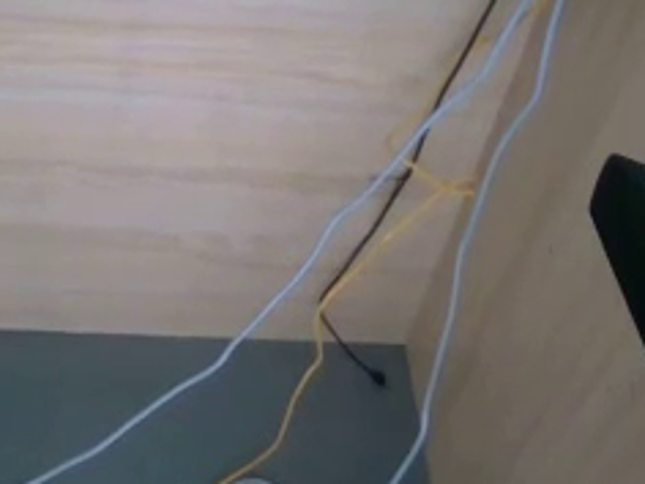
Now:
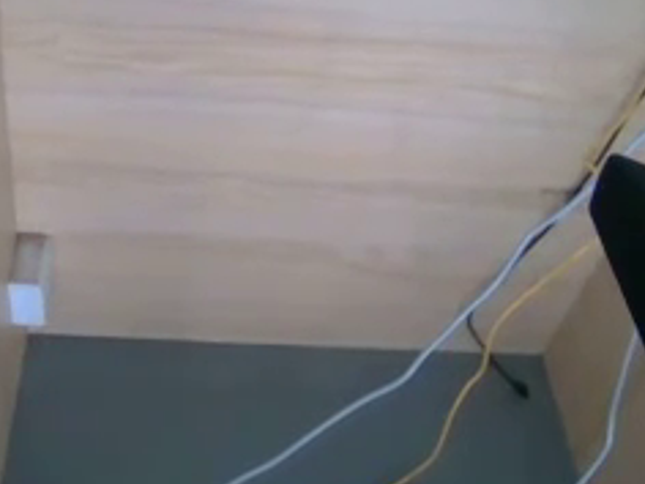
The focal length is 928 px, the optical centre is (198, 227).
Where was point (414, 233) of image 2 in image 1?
[251, 221]
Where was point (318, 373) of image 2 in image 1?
[174, 363]
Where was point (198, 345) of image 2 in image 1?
[56, 335]
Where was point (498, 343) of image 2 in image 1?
[350, 332]
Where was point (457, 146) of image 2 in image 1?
[277, 132]
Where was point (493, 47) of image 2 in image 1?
[293, 32]
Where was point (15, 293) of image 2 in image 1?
out of view
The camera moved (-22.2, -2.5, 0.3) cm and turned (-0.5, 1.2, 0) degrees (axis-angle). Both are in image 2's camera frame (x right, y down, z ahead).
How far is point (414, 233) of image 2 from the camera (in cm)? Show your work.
In image 1: (251, 221)
Lens distortion: small
With the camera's turn undone = (251, 221) rotated by (0.5, -1.2, 0) degrees = (232, 213)
Disparity in x = 232 - 414 = -182 px
Pixels from centre = 232 - 198 = 34 px
Depth = (focal length * move right - pixels from centre * move ahead) / disparity = (928 * (-22.2) - 34 * 0.3) / (-182) = (-20601.6 - 10.2) / (-182) = -20611.8 / (-182) = 113.3 cm
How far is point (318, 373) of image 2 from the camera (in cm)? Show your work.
In image 1: (174, 363)
Lens distortion: small
With the camera's turn undone = (174, 363) rotated by (0.5, -1.2, 0) degrees = (155, 355)
Disparity in x = 155 - 318 = -163 px
Pixels from centre = 155 - 198 = -43 px
Depth = (focal length * move right - pixels from centre * move ahead) / disparity = (928 * (-22.2) - (-43) * 0.3) / (-163) = (-20601.6 - (-12.9)) / (-163) = -20588.7 / (-163) = 126.3 cm
